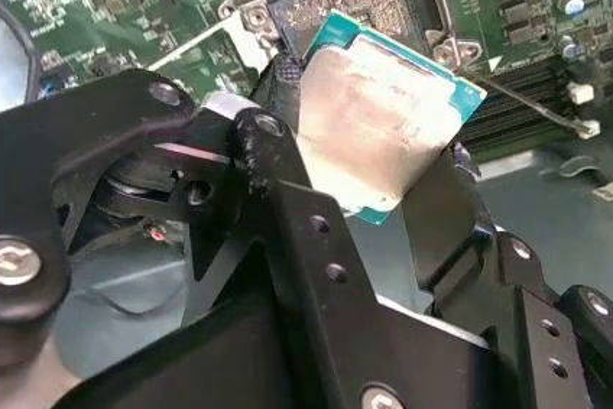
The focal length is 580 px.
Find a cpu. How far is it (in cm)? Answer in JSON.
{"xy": [372, 119], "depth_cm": 14.1}
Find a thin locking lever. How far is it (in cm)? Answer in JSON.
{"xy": [554, 116], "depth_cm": 27.0}
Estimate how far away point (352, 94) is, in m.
0.138
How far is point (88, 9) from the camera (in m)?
0.250
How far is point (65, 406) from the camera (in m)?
0.055
